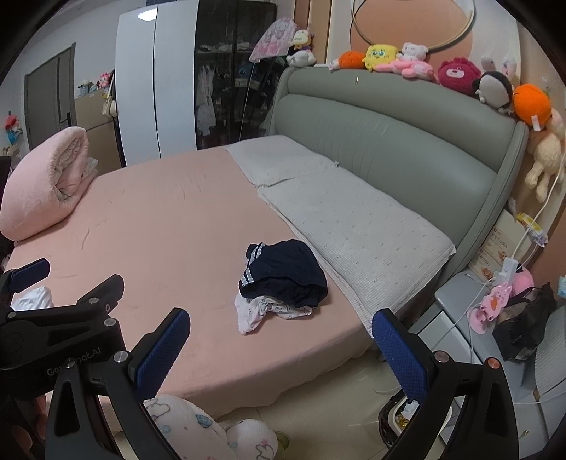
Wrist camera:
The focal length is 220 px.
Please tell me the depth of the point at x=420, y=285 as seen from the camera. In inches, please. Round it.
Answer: 21 in
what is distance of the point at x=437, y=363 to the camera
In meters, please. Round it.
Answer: 0.06 m
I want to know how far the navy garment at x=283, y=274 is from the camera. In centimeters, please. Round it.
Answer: 48 cm
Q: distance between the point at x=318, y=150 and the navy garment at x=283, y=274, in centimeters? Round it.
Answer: 92 cm
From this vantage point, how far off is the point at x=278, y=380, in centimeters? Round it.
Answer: 46 cm
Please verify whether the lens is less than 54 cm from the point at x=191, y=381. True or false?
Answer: true
